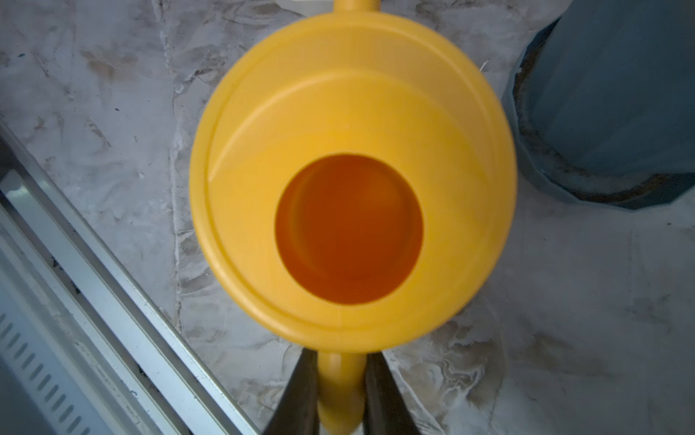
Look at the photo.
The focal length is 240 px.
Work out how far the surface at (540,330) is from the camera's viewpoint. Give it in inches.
6.8 in
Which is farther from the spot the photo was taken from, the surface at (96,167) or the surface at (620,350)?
The surface at (96,167)
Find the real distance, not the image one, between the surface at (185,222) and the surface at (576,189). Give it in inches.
11.8 in
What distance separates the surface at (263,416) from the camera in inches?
7.5 in
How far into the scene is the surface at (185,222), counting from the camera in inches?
8.1 in
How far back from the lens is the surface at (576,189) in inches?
6.7 in
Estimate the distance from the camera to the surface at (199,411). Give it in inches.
7.6 in
